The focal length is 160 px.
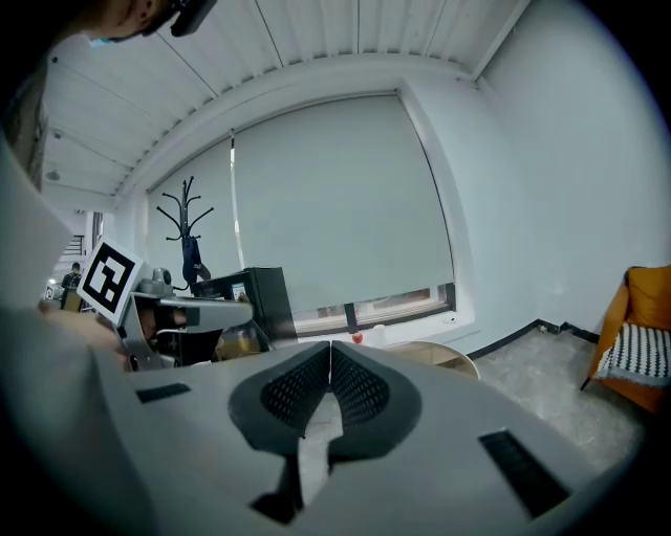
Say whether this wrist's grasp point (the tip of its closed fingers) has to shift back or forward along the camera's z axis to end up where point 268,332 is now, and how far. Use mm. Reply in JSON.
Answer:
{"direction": "forward", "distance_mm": 564}

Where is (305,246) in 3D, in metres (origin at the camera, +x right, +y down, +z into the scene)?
(-0.225, -0.146, 1.169)

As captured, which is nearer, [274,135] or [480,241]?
[480,241]

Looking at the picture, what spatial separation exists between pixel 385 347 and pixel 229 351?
2.945 feet

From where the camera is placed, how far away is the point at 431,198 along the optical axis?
3.530ft

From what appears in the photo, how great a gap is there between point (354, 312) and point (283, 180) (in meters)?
1.208

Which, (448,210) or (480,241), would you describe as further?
(448,210)

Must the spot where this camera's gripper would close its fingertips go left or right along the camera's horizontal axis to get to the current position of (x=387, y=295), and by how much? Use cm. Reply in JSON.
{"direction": "right", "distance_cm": 39.1}

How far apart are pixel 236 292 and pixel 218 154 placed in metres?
1.576

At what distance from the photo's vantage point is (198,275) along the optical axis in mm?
800

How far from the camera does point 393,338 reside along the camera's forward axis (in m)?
1.031

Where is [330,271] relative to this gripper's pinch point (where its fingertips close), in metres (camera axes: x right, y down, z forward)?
(-0.029, -0.011, 1.055)

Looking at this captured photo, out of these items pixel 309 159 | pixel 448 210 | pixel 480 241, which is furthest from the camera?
pixel 309 159

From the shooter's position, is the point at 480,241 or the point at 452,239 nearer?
the point at 480,241

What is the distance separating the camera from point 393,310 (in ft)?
4.606

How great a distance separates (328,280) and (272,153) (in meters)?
1.199

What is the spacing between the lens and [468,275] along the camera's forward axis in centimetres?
95.0

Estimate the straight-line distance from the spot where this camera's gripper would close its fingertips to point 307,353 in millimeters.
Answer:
25

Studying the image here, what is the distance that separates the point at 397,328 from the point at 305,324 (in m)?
0.831

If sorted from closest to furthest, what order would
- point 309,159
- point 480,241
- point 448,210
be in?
point 480,241 < point 448,210 < point 309,159

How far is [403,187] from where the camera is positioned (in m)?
1.091

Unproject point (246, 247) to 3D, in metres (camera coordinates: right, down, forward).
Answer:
(-0.736, -0.153, 1.212)

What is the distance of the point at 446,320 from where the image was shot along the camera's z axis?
41.52 inches

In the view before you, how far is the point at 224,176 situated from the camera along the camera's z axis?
3.957 feet

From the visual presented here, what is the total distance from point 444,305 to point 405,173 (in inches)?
45.94

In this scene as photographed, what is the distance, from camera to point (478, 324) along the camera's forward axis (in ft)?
2.971

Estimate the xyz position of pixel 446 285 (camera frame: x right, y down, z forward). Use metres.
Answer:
(0.978, 0.172, 1.238)
